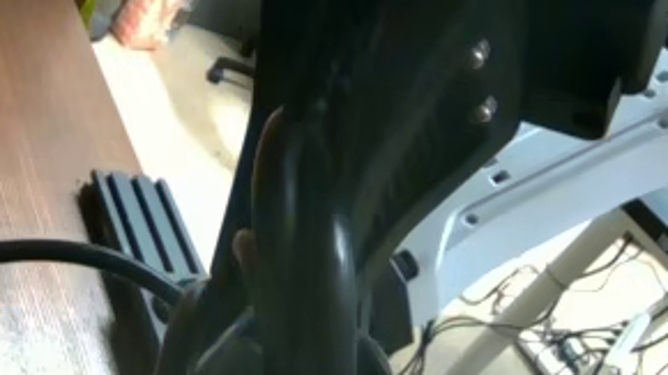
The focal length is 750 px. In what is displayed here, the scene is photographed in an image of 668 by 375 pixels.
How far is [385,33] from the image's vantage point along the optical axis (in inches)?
5.37

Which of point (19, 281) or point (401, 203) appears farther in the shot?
point (19, 281)

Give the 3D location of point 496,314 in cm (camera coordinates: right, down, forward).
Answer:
(34.6, 26.7, 164.1)

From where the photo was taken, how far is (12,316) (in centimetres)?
42.7

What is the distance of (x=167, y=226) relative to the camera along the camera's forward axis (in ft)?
1.743

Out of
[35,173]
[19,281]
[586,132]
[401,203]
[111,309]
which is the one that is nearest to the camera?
[401,203]

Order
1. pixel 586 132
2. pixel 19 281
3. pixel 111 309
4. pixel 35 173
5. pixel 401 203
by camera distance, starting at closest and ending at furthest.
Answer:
pixel 401 203 < pixel 586 132 < pixel 19 281 < pixel 111 309 < pixel 35 173

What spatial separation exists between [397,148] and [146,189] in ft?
1.430

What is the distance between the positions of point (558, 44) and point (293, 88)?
2.42 inches

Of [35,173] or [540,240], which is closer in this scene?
[540,240]

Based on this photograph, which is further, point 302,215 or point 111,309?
point 111,309

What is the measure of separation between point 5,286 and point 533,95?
367 mm

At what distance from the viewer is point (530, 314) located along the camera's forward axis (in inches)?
62.17

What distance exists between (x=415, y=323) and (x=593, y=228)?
1.202 meters

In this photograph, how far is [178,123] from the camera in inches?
98.77

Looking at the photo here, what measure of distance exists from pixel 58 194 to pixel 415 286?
0.292m

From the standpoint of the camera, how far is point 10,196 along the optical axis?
0.492 meters

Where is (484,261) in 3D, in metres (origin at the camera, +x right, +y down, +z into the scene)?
(0.071, 0.034, 0.360)

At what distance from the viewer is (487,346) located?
1.643 metres

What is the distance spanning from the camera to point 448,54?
13.6 cm

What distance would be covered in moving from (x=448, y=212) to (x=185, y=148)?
2143 mm

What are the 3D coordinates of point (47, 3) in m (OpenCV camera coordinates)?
(-0.277, -0.177, 0.701)

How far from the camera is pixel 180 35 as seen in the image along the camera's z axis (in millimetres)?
3016
